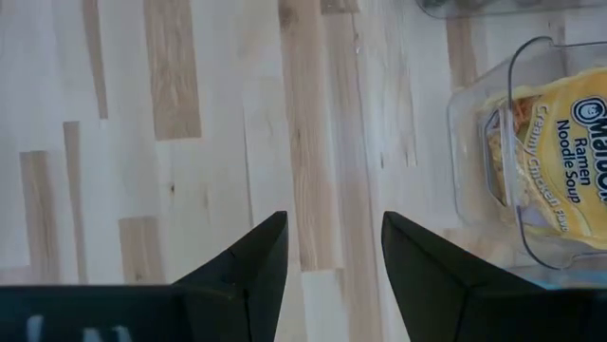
The gripper must shift which way to line up with the ramen noodle packet @ (550, 161), left or right?
=> right
How far ahead, along the approach direction, is the ramen noodle packet @ (550, 161) from the gripper fingers in inches? Leave out the unit.
=> 5.9
